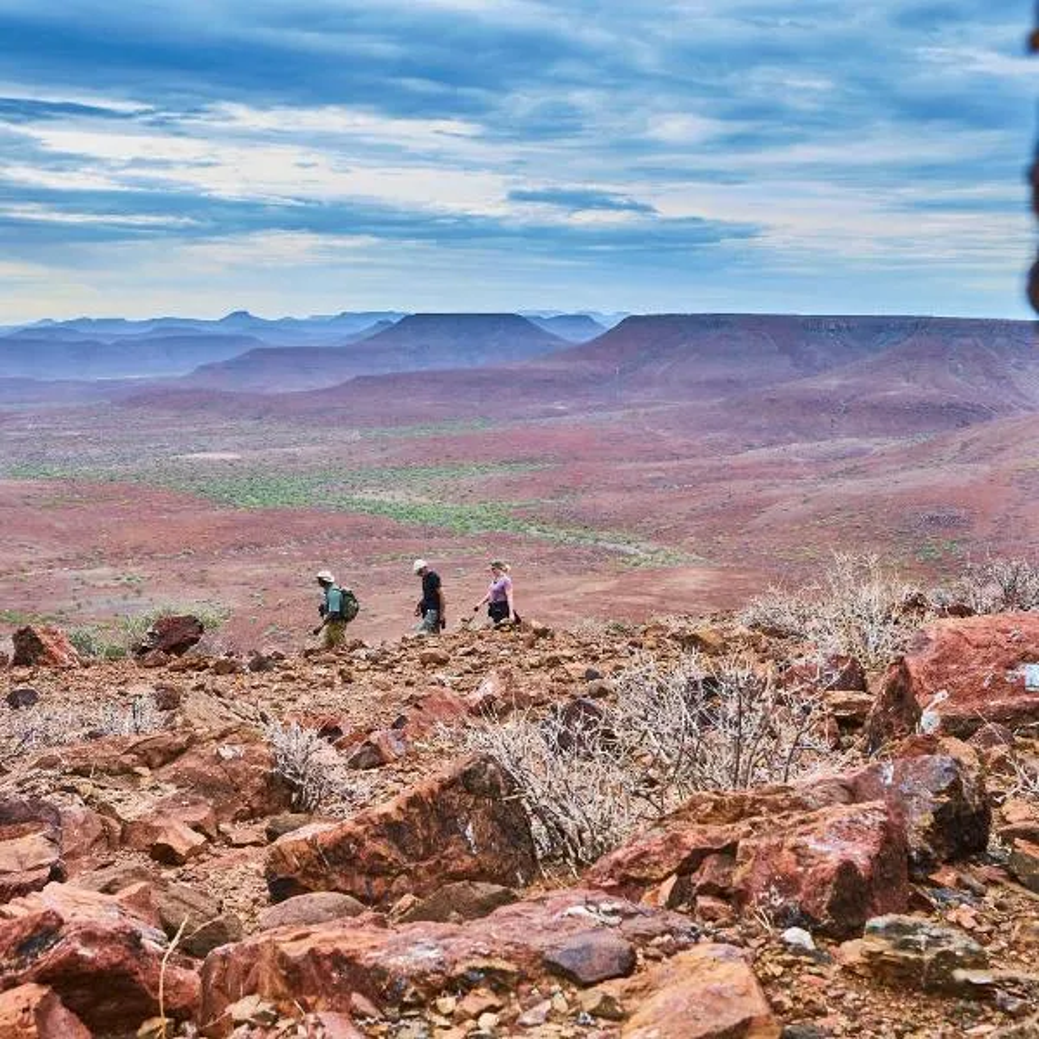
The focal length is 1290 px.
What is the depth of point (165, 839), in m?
5.453
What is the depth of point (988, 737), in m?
5.207
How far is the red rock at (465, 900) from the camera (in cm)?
372.9
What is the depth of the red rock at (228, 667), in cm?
1102.3
